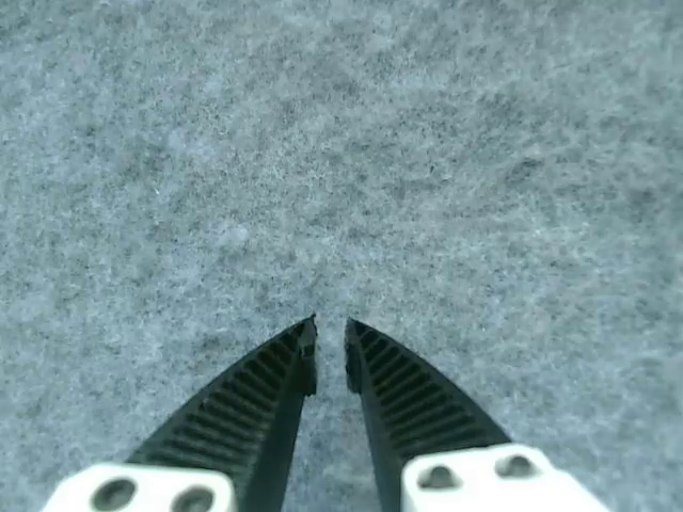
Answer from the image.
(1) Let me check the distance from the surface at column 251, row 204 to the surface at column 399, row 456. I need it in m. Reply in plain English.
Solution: Straight-line distance, the surface at column 251, row 204 to the surface at column 399, row 456: 0.089m.
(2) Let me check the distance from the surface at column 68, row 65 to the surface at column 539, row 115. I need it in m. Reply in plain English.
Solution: Straight-line distance, the surface at column 68, row 65 to the surface at column 539, row 115: 0.153m.
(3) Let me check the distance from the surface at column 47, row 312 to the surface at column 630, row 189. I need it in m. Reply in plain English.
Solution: Straight-line distance, the surface at column 47, row 312 to the surface at column 630, row 189: 0.180m.
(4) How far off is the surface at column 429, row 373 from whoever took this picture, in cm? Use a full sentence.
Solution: In this image, the depth of the surface at column 429, row 373 is roughly 10.4cm.
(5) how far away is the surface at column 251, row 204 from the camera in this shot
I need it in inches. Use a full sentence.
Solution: The estimated depth of the surface at column 251, row 204 from the camera is 5.7in.
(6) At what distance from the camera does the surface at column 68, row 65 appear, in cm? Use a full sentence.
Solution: From where the picture was taken, the surface at column 68, row 65 is about 16.6cm away.
